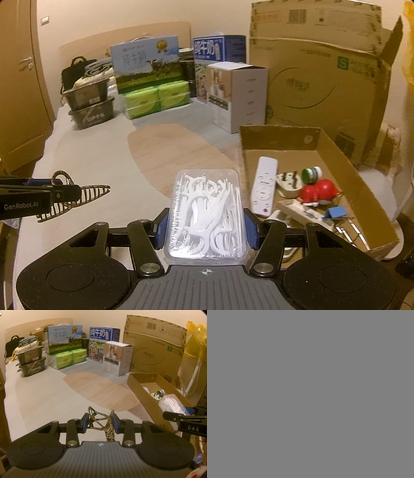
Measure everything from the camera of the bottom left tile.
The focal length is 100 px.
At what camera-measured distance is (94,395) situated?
15.92 inches

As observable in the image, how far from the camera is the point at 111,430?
0.135 meters

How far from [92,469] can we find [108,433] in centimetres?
10.1

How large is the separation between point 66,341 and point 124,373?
1.515 ft

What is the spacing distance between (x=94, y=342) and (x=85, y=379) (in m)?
0.353

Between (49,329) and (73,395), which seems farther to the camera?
(49,329)

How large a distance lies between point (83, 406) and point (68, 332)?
21.22 inches

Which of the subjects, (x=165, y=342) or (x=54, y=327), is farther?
(x=54, y=327)

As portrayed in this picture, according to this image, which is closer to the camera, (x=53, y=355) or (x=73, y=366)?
(x=53, y=355)

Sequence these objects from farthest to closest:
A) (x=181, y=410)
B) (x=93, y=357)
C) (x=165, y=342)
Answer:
(x=93, y=357), (x=165, y=342), (x=181, y=410)

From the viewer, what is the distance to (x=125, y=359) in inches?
20.80

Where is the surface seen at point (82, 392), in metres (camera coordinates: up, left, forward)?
(-0.004, 0.080, 0.409)

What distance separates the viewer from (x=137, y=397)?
40.4cm

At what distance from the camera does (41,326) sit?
3.556ft

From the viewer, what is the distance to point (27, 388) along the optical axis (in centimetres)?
40.0

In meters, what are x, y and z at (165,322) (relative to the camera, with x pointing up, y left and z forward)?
(0.390, -0.363, 0.335)

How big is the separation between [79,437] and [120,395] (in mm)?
251

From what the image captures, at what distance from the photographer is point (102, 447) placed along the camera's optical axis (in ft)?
0.184

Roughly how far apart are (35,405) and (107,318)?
1.467m

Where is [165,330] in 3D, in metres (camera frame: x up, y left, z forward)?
(0.338, -0.356, 0.361)

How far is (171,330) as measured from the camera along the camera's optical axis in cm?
33.5

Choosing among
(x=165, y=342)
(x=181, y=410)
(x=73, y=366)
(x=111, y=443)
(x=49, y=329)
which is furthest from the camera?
(x=73, y=366)

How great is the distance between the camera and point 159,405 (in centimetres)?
19.2
